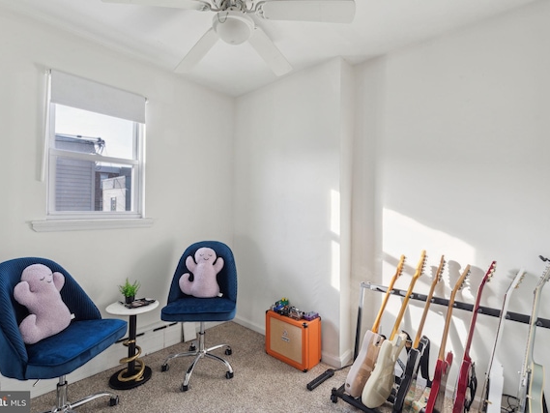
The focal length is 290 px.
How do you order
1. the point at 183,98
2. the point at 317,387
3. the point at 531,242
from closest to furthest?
the point at 531,242 → the point at 317,387 → the point at 183,98

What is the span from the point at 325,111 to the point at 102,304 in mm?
2367

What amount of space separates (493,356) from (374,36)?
6.89 ft

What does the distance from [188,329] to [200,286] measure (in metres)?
0.65

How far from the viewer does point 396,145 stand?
2.25 m

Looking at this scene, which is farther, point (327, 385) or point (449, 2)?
point (327, 385)

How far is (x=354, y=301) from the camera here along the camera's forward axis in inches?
97.2

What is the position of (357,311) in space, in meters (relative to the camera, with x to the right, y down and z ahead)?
(0.69, 0.88, 2.46)

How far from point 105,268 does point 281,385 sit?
1.61 metres

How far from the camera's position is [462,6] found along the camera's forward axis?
5.85 ft

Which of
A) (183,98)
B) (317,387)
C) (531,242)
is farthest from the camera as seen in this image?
(183,98)

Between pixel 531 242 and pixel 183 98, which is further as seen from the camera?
pixel 183 98

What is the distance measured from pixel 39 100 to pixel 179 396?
87.6 inches

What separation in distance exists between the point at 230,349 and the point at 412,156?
2.15m

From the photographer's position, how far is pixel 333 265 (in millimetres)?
2395

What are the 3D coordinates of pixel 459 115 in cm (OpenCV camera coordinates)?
(123, -61, 197)

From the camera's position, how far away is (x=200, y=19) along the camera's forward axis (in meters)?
1.94

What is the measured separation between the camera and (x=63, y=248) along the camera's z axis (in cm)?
210

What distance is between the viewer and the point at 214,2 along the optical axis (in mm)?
1450

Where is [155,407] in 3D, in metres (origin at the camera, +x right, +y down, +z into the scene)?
(-0.76, 1.27, 1.84)

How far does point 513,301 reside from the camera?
177 cm

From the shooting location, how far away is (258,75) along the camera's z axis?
2755 mm

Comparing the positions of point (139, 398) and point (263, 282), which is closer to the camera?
point (139, 398)
